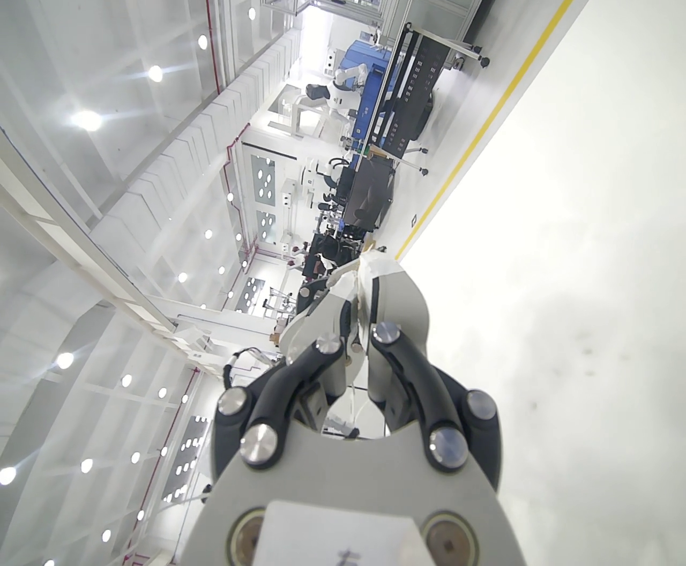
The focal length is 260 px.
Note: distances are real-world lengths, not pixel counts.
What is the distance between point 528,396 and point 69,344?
18.987ft

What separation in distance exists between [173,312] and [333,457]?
6009 millimetres

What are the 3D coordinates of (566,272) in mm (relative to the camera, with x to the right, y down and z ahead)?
(216, 6, 241)

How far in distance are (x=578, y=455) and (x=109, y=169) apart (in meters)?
5.724

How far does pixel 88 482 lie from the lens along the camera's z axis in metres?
4.134

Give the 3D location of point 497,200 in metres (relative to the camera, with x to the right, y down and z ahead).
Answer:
(0.229, -0.098, 0.378)

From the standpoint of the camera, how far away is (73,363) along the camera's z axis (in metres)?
3.727

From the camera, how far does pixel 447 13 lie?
2.388 meters

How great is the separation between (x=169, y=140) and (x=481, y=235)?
580.0 cm

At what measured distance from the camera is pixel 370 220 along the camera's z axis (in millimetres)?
4616

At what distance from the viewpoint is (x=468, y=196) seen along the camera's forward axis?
0.470 meters

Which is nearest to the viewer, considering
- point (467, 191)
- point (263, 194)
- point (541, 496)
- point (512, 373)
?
point (541, 496)

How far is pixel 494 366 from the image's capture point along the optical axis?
30.0 cm

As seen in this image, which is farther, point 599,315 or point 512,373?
point 512,373

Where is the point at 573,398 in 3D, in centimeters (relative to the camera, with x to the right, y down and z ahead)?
(19.2, 11.1, 20.1)

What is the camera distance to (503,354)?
291mm

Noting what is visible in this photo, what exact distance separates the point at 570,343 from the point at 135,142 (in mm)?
6117

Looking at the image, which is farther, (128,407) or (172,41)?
(128,407)

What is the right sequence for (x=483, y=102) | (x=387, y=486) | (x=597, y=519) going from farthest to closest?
(x=483, y=102), (x=597, y=519), (x=387, y=486)

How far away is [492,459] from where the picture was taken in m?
0.070

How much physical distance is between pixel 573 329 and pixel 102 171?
18.594 ft

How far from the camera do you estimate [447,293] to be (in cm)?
45.4

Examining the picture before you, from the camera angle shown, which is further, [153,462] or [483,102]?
[153,462]
